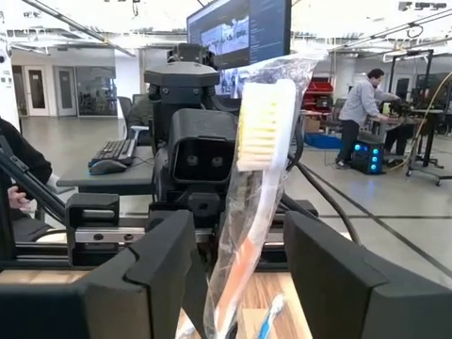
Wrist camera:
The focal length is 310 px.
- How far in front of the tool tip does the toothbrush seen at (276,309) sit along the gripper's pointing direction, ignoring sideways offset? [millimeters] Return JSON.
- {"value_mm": 288}
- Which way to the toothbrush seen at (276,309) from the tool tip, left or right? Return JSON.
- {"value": "right"}
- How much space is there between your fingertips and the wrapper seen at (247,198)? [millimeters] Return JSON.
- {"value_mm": 16}
